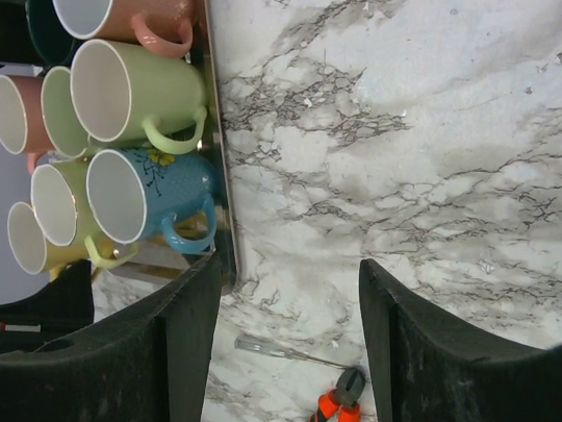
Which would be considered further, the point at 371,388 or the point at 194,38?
the point at 194,38

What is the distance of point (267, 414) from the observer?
1.501 ft

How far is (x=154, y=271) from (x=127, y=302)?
9.5cm

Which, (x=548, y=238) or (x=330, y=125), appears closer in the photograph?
(x=548, y=238)

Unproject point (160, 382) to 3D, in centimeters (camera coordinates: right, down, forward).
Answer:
(-2.6, 3.8, 9.1)

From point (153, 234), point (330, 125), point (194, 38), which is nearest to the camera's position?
point (330, 125)

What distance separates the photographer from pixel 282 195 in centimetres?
38.4

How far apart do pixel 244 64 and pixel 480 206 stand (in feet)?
0.791

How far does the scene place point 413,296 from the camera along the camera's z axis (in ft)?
0.334

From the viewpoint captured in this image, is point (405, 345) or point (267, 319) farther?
point (267, 319)

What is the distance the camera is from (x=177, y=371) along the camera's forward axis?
0.333 ft

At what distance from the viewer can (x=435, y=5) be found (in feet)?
0.901

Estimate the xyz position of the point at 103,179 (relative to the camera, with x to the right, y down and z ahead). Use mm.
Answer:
(-161, -28, 378)

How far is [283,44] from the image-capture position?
0.351 metres

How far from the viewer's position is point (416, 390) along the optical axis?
7.1 centimetres

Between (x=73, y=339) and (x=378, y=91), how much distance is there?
0.924 feet

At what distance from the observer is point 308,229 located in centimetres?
37.5

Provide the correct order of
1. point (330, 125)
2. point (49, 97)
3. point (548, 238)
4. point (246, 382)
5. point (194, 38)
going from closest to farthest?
point (548, 238)
point (330, 125)
point (194, 38)
point (49, 97)
point (246, 382)

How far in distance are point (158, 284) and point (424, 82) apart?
15.65 inches

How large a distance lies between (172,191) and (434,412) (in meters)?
0.324

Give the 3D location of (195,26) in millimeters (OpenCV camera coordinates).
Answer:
(-81, -175, 391)

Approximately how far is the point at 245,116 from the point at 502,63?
223 millimetres

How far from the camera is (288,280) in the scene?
0.401 m
